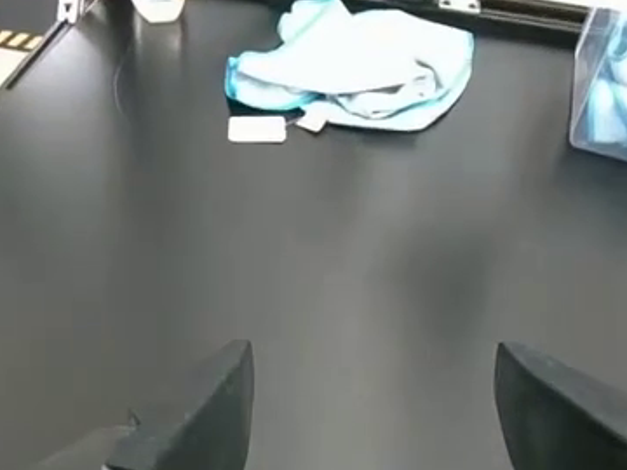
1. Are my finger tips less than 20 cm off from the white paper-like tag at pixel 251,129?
no
